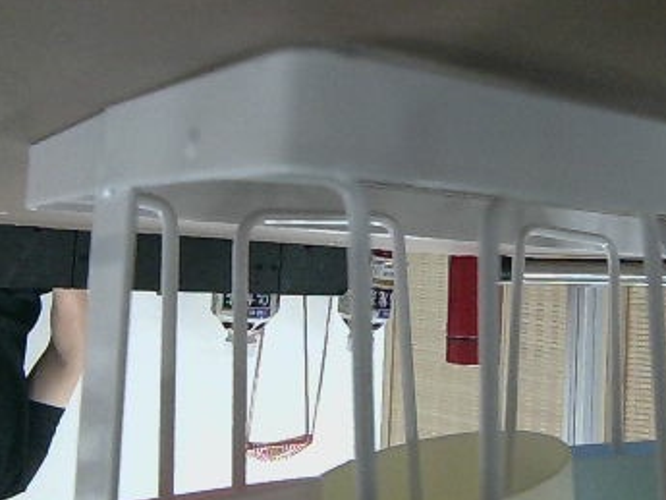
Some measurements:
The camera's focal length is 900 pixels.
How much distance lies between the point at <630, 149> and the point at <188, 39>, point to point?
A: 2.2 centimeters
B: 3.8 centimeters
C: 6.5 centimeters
C
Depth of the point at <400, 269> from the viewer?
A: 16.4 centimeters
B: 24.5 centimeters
B
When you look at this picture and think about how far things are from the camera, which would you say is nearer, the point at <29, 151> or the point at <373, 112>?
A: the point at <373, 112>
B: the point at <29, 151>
A
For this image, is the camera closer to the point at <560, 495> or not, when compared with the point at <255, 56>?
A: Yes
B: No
B
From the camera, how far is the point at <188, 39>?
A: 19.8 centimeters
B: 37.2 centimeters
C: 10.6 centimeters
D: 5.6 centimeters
C
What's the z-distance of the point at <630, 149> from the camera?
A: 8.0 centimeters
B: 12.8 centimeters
B
